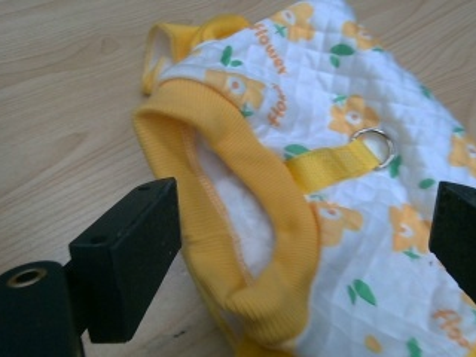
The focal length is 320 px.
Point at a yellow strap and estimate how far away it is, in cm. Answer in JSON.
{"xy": [329, 165], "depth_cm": 16.1}
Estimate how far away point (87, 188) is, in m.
0.158
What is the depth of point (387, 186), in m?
0.168
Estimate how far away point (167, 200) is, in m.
0.086
